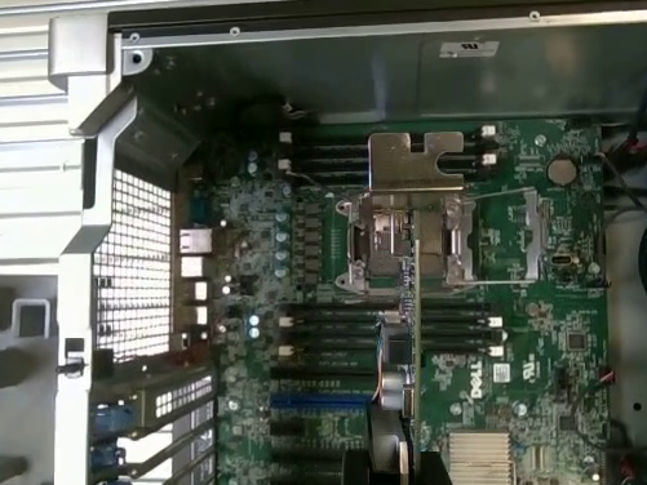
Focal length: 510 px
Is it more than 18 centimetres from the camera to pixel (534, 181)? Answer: yes
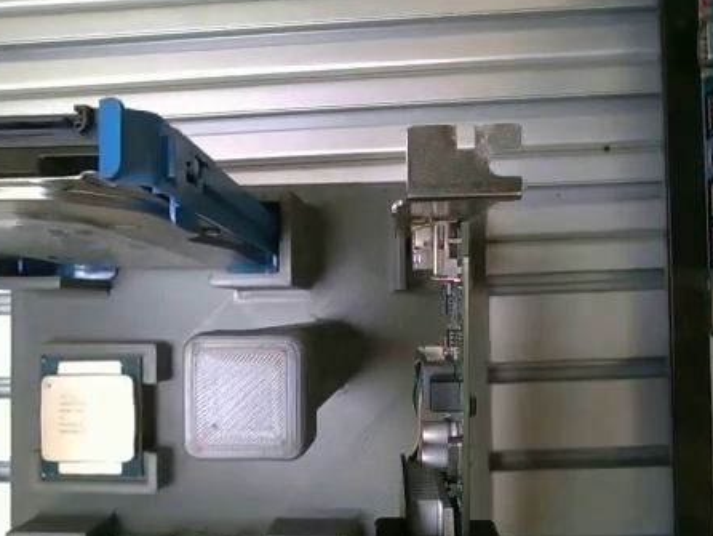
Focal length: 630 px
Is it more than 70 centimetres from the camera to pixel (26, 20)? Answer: no
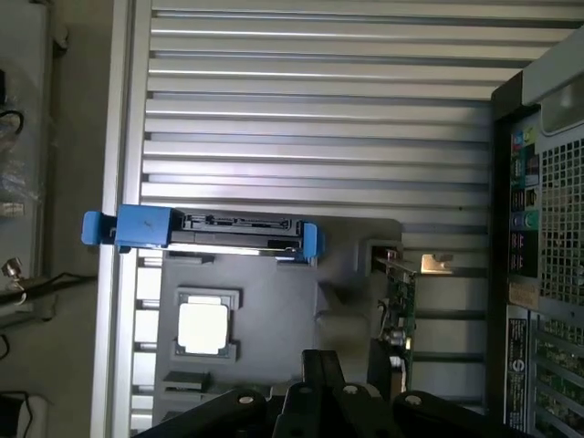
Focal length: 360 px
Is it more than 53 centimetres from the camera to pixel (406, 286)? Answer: no
